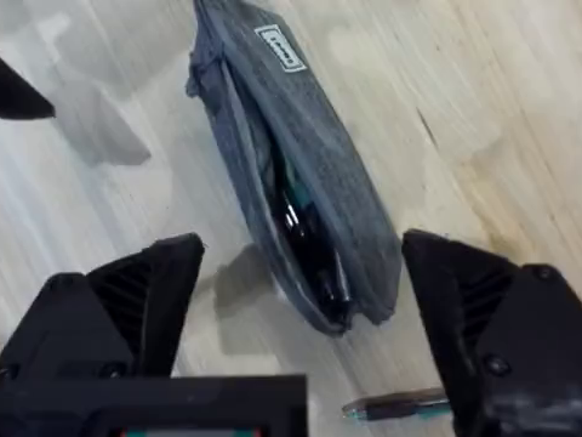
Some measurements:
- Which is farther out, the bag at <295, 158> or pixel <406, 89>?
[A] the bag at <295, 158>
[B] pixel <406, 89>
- B
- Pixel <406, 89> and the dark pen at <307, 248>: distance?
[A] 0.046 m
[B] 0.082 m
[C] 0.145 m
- C
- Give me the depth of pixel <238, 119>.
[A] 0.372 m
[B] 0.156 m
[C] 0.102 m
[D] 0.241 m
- D
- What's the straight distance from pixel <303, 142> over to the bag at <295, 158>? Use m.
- 0.012 m
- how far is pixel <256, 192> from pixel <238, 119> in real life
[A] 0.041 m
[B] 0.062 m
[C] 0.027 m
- A
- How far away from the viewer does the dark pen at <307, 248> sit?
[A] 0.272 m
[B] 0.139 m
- A
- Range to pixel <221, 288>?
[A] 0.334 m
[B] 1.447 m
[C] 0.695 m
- A
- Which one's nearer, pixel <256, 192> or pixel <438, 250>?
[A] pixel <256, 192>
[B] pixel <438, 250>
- B
